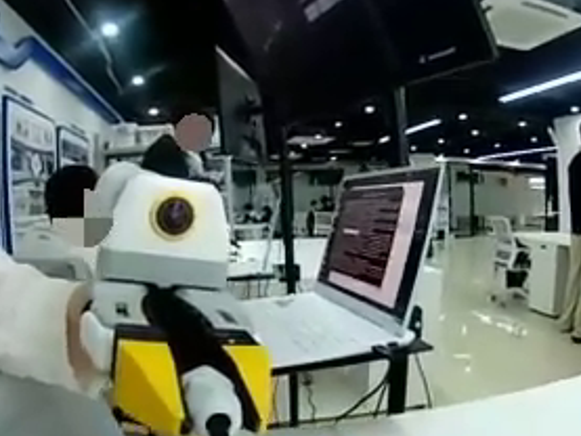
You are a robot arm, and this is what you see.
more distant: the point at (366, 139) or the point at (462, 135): The point at (462, 135)
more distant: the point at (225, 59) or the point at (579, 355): The point at (579, 355)
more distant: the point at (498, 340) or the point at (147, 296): The point at (498, 340)
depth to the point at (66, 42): 3.23 meters
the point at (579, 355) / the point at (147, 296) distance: 3.36 meters
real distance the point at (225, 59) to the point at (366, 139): 3.28 meters
